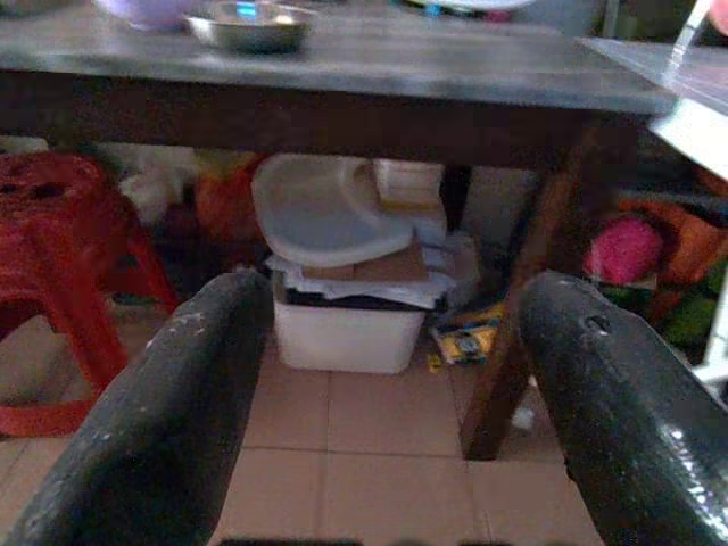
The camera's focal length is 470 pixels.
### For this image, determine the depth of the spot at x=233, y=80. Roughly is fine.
41 centimeters

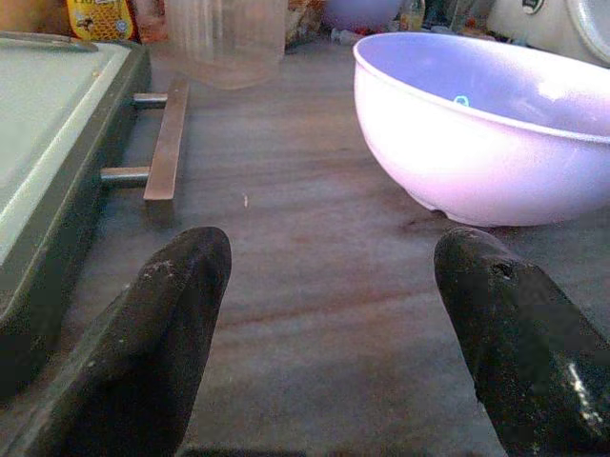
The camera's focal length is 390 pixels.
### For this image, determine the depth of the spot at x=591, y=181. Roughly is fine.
13 centimeters

